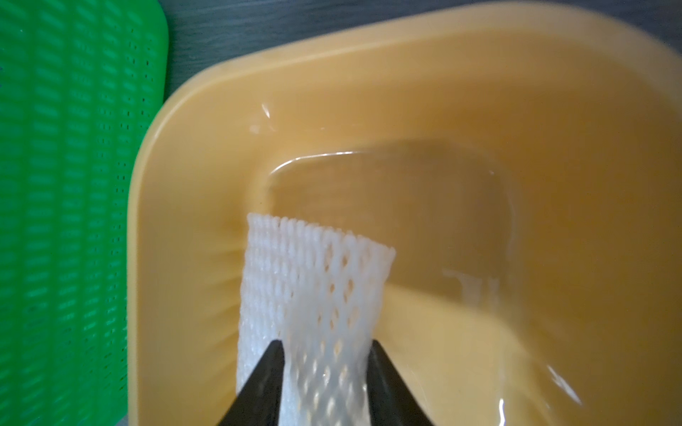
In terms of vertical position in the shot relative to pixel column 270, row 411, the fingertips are further up.
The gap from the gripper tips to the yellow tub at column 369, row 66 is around 9.5 cm.
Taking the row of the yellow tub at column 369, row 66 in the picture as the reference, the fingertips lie below it.
